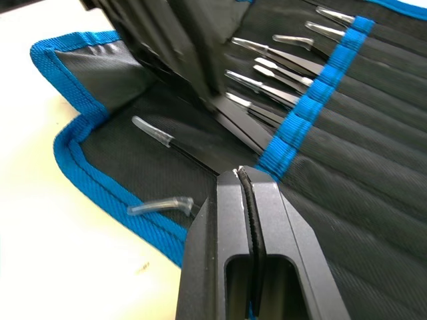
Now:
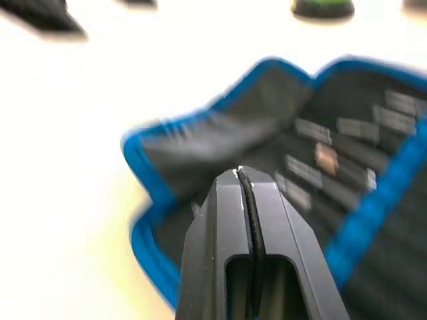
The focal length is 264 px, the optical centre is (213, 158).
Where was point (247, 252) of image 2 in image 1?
on the gripper
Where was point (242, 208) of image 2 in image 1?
on the gripper
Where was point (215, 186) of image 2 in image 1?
on the gripper
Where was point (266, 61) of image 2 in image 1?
out of view
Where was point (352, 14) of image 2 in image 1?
out of view
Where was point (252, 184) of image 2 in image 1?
on the gripper
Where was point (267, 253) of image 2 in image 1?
on the gripper
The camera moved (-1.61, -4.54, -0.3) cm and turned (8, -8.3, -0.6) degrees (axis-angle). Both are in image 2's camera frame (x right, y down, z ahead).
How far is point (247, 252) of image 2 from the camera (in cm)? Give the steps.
Match in image 1: it moves with the camera, so can't triangulate
Depth ~ 5.8 cm
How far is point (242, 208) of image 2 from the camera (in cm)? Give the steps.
Match in image 1: it moves with the camera, so can't triangulate
Depth ~ 6.8 cm
